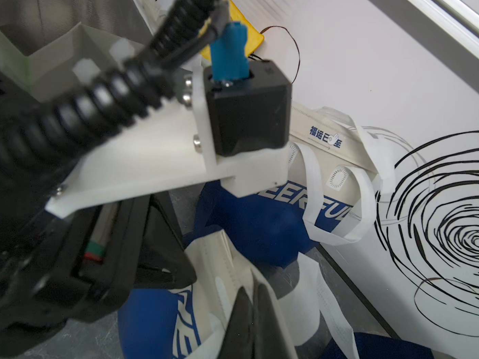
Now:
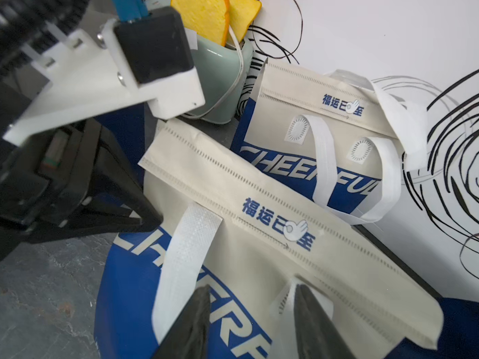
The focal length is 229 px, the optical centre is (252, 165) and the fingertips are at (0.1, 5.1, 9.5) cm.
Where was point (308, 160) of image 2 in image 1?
[292, 185]
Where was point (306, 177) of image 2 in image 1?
[290, 201]
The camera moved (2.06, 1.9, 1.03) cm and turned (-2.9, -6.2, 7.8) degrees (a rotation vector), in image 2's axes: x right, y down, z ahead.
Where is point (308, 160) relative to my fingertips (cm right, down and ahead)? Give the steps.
Same point in image 1: (292, 185)
Lens distortion: small, but non-square pixels can throw off triangulation
Estimated depth: about 28.1 cm
Right of the camera = (x - centre x) * depth / focal length = (308 - 252) * 28.1 / 229 = 6.9 cm
Down from the camera = (y - centre y) * depth / focal length = (160 - 165) * 28.1 / 229 = -0.6 cm
From the fingertips = (right, down, depth) - fingertips = (6.9, -0.6, 28.1) - (0.1, 5.1, 9.5) = (6.8, -5.7, 18.6) cm
Is that point where the fingertips would close? no
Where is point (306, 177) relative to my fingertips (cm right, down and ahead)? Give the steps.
Same point in image 1: (290, 201)
Lens distortion: small, but non-square pixels can throw off triangulation
Estimated depth: about 29.6 cm
Right of the camera = (x - centre x) * depth / focal length = (306 - 252) * 29.6 / 229 = 7.0 cm
Down from the camera = (y - centre y) * depth / focal length = (177 - 165) * 29.6 / 229 = 1.6 cm
From the fingertips = (right, down, depth) - fingertips = (7.0, 1.6, 29.6) - (0.1, 5.1, 9.5) = (6.9, -3.5, 20.1) cm
Is that point where the fingertips would close? no
